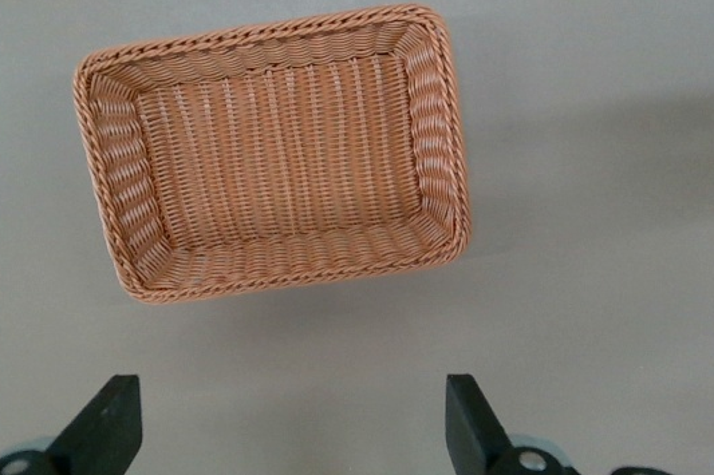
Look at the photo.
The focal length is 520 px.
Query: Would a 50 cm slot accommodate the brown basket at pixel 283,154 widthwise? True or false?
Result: True
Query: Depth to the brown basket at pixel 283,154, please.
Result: 53.2 cm from the camera.
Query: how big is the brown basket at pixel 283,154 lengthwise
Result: Somewhere around 33.9 cm.
